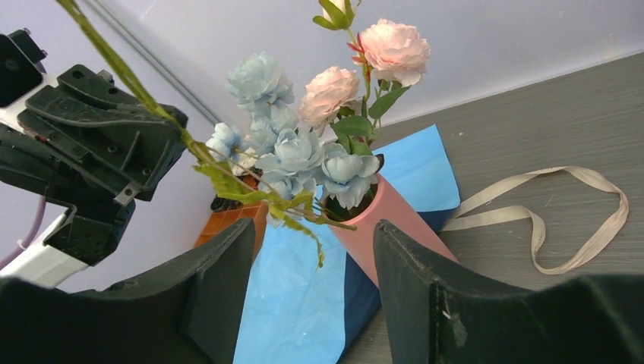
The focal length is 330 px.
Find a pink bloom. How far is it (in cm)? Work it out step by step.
Position in the image: (394, 45)
Opposite edges: (360, 44), (427, 60)
Span in the image = sqrt((427 - 360)**2 + (60 - 44)**2) = 69 px
Actual span ~ 6.2 cm
Depth = focal length * actual span / span in the image = 330 * 6.2 / 69 = 29.7 cm
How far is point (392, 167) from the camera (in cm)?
79.6
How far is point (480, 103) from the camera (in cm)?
76.0
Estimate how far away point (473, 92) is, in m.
0.779
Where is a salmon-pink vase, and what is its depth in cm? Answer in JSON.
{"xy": [389, 208], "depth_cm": 37.4}
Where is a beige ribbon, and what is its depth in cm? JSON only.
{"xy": [512, 212], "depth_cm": 54.6}
